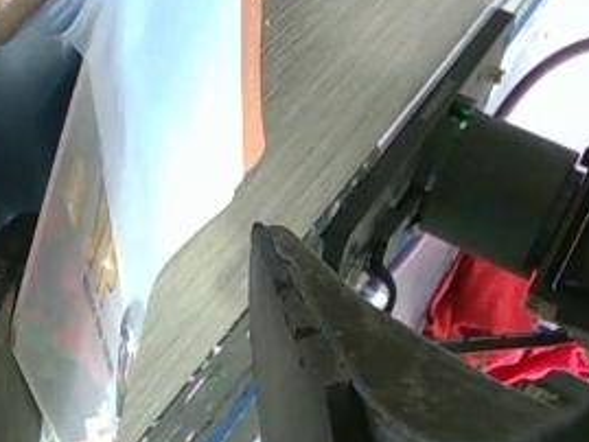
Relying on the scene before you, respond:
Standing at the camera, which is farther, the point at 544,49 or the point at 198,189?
the point at 544,49

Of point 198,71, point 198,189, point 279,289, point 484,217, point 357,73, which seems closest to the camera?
point 279,289

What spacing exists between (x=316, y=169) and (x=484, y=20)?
0.198 meters

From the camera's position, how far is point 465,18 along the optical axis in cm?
43.6

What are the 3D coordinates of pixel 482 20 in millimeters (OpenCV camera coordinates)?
(93, -101, 481)

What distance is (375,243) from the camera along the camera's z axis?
0.417m

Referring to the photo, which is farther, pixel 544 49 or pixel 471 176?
pixel 544 49

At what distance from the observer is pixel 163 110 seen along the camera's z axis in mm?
169

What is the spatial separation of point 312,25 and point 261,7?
0.056 m

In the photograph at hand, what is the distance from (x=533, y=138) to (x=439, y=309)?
8.02 inches

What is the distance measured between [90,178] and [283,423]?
0.189 feet

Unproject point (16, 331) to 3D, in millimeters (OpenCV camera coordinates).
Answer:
(-34, 13, 114)

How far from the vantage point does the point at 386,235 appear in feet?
1.381

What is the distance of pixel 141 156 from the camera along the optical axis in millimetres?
169

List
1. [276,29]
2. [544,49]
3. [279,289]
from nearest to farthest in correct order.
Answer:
[279,289] < [276,29] < [544,49]

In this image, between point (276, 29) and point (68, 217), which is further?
point (276, 29)

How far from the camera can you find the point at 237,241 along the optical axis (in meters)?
0.278

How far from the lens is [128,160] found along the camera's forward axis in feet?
0.536

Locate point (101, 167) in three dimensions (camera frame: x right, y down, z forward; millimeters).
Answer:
(-31, -9, 150)

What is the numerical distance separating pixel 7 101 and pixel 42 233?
0.064 ft

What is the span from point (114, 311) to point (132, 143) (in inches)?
1.24

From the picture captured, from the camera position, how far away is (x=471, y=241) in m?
0.437

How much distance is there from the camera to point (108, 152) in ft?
0.500
